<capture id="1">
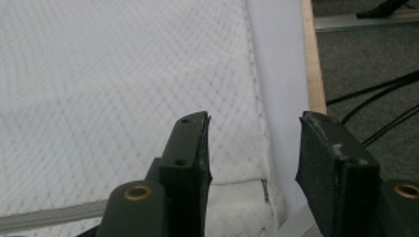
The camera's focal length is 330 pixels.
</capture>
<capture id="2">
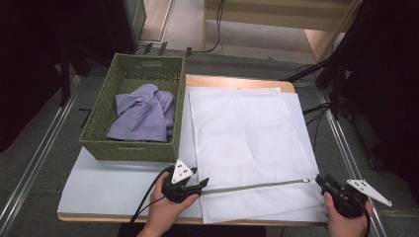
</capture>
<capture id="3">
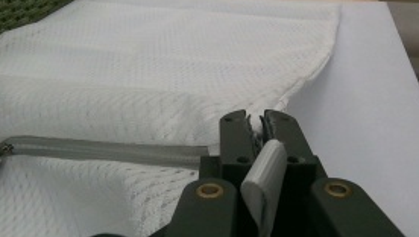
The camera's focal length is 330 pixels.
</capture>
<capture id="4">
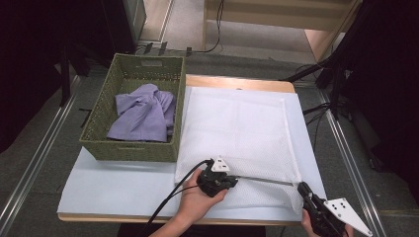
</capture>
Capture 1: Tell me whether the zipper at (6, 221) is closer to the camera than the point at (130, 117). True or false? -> True.
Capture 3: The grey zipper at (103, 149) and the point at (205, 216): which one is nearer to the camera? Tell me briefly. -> Should be the point at (205, 216).
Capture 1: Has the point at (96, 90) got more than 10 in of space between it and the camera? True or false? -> False.
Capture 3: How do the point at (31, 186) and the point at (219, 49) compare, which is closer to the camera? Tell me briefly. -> The point at (31, 186) is closer to the camera.
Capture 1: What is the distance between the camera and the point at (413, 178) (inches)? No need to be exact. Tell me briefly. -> Close to 32 in.
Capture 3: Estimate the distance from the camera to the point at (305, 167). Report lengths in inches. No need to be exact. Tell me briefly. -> Depth: 3 in.
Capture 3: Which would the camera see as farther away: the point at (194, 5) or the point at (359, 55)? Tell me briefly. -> That's the point at (194, 5).
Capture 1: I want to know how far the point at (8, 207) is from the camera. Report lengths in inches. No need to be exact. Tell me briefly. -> 6 in or so.
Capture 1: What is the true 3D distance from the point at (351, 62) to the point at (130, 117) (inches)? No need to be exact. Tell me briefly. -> Straight line: 44 in.
